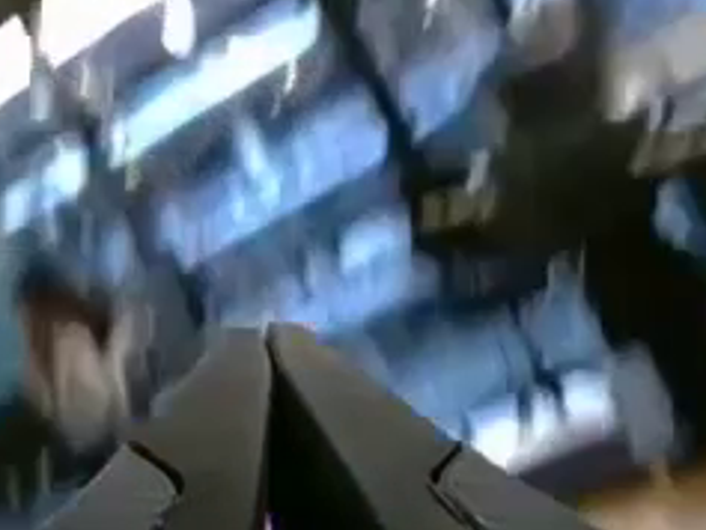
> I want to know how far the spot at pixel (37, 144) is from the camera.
It's roughly 107.0 in from the lens.
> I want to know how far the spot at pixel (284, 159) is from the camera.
It's roughly 104.9 in from the lens.
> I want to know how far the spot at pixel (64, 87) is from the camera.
It's roughly 105.9 in from the lens.
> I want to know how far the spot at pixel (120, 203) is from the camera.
It's roughly 107.1 in from the lens.
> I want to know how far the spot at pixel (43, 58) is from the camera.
It's roughly 105.7 in from the lens.
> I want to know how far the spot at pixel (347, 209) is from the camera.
It's roughly 104.8 in from the lens.
